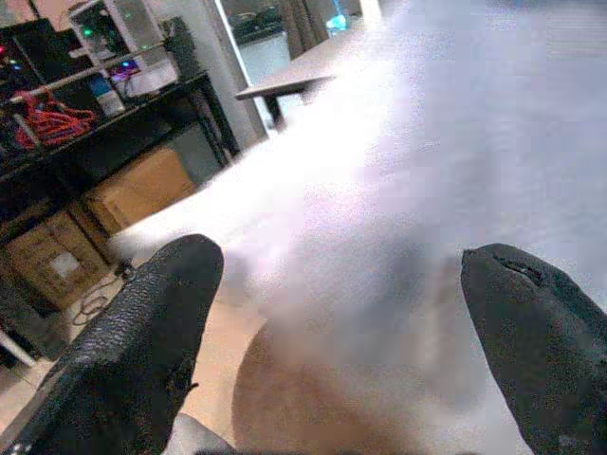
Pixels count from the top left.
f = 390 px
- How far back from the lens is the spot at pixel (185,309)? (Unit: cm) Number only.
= 7.5
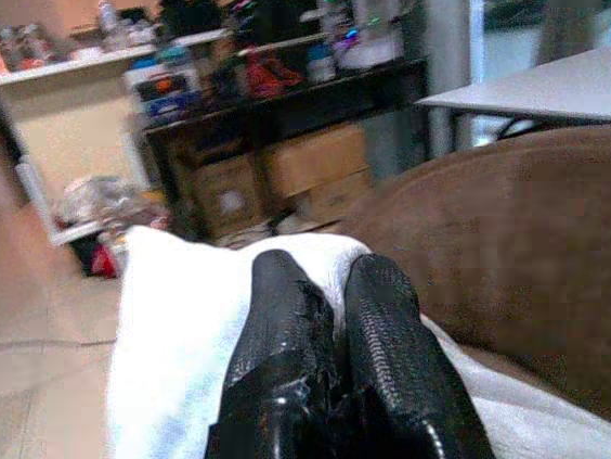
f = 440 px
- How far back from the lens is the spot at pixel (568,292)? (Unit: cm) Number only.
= 60.3
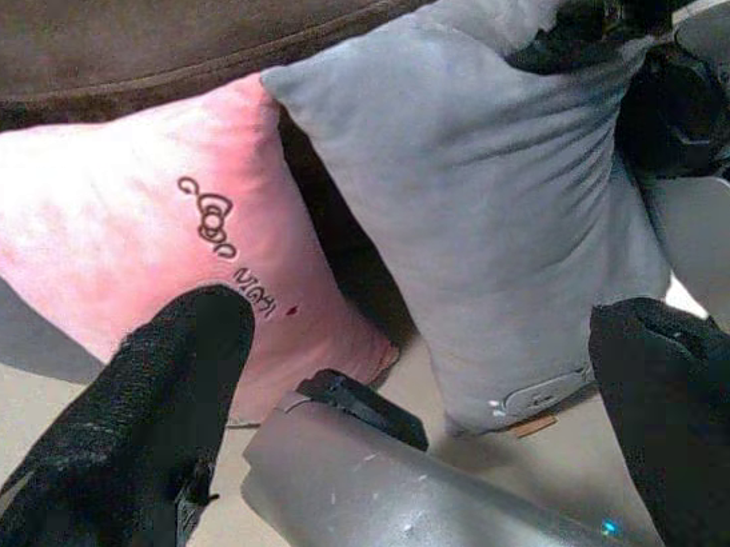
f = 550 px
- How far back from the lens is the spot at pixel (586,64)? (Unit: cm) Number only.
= 29.2
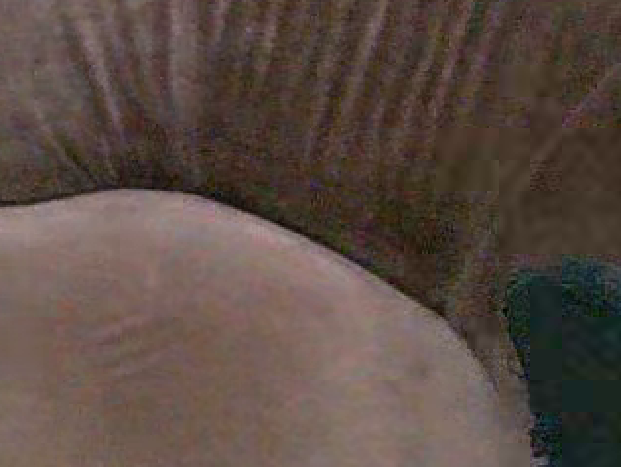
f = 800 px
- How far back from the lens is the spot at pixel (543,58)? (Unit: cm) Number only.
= 60.5
